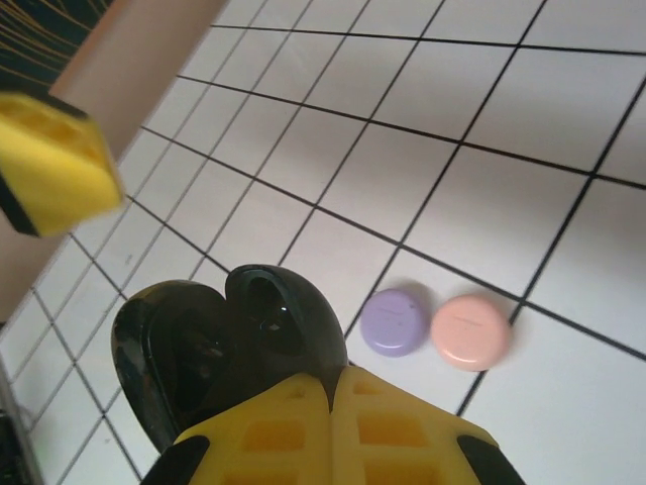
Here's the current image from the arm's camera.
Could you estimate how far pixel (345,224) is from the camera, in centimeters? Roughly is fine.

Around 36 cm

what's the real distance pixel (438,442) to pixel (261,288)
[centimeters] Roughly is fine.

Around 4 cm

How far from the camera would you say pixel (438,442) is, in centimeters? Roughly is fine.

Around 6 cm

